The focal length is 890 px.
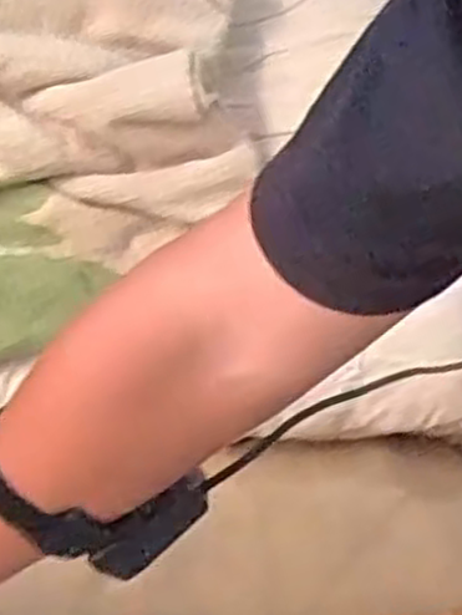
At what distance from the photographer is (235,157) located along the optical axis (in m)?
0.720

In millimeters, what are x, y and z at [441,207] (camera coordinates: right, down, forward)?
(65, -32, 283)

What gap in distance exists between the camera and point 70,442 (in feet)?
1.262

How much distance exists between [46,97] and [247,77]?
0.582 feet

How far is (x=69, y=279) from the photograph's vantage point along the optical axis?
686mm

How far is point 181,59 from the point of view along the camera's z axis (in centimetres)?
69.1

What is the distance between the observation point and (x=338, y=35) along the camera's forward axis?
0.777m

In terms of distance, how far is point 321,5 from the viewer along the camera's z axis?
78.2 centimetres

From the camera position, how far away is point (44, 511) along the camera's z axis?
1.348ft

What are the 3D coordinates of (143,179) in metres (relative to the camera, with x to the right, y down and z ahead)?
(-0.071, -0.104, 0.708)

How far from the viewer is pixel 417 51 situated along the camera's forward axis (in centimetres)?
27.2

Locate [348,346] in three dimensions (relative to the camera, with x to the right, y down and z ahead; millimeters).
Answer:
(44, 14, 353)

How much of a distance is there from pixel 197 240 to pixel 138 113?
0.357 m

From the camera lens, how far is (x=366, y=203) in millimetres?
292

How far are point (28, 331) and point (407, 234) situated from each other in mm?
439
